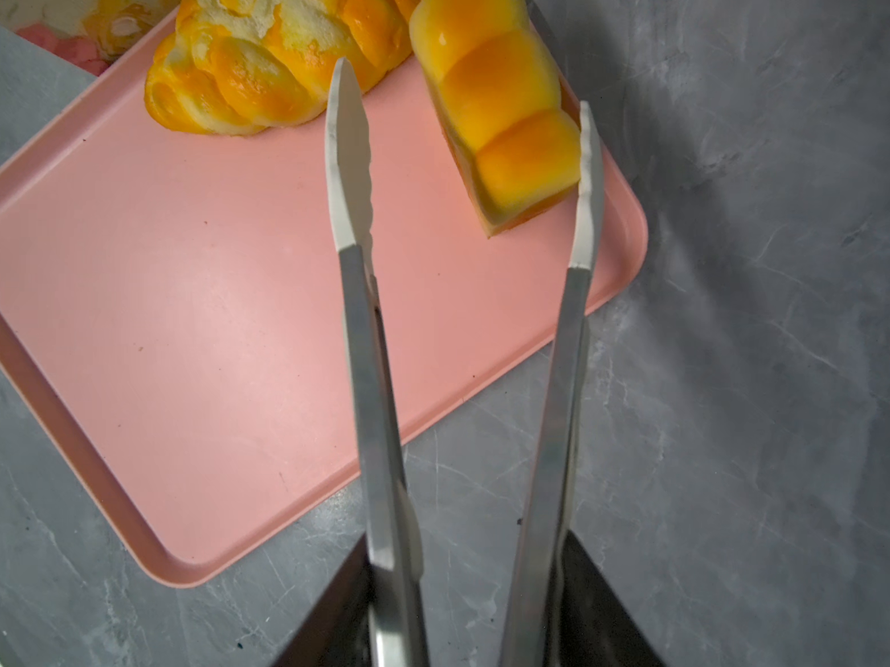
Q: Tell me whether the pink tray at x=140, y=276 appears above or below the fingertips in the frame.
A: above
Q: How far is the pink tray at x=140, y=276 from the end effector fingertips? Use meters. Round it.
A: ~0.27 m
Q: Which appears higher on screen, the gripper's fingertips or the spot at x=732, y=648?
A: the gripper's fingertips
